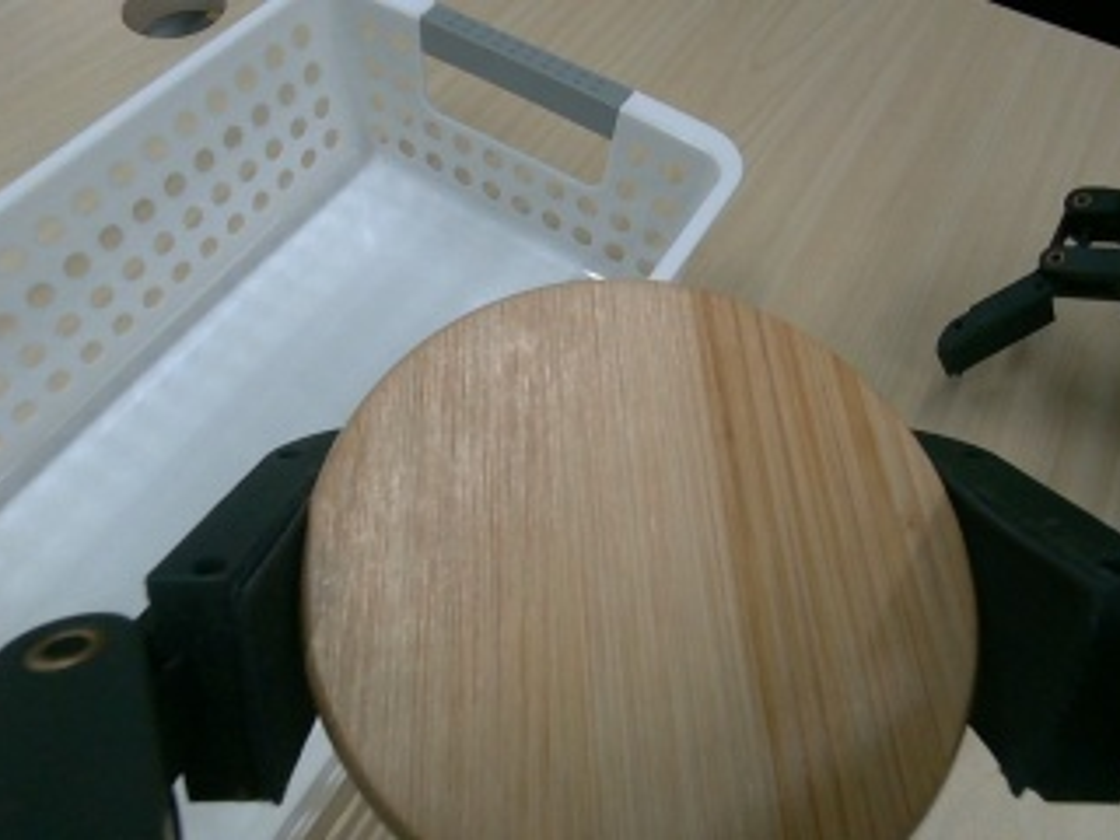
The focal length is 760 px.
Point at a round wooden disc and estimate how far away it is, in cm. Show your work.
Pixel: (642, 589)
Opposite edges: (309, 559), (964, 559)
Span in the image = 964 - 309 = 655 px
True span ≈ 5.9 cm
Depth = focal length · true span / span in the image = 760 · 5.9 / 655 = 6.8 cm
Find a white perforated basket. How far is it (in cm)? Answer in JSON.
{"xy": [152, 323], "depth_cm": 27.3}
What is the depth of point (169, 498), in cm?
24.9
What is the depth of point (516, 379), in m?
0.074
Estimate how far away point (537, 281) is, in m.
0.298
